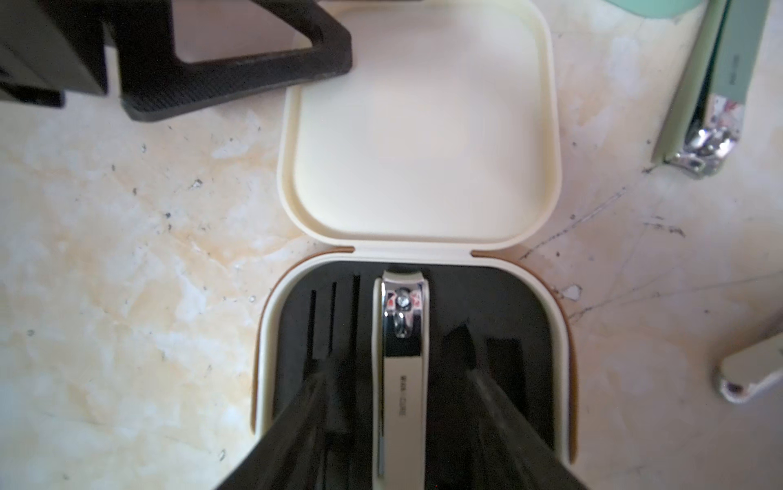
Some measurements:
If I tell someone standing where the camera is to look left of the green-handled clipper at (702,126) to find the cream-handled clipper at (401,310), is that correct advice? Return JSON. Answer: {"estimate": "yes"}
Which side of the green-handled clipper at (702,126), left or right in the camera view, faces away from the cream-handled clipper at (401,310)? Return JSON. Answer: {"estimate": "right"}
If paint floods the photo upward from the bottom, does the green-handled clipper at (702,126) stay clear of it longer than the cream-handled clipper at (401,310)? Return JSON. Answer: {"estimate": "yes"}
